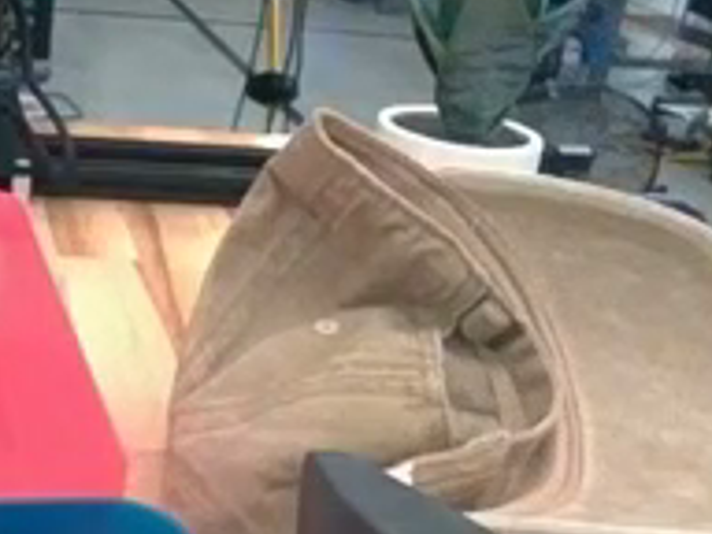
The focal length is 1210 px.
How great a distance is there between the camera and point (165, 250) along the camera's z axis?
68.8 cm

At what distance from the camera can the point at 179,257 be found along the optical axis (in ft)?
2.249

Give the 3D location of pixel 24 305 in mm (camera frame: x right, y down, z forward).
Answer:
(-139, 16, 494)

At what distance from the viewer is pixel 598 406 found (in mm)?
456

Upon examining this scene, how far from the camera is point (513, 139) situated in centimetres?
75.2

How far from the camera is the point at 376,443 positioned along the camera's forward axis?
42.2 cm

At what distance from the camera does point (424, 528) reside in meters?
0.091

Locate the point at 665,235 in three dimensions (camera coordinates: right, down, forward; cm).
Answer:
(10.7, -1.1, 48.0)

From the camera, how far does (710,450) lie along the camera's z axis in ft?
1.473

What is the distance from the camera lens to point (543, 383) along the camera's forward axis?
455 millimetres

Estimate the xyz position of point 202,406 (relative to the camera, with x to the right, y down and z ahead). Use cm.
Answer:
(-5.7, 5.1, 44.0)

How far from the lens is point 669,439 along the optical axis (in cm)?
45.3
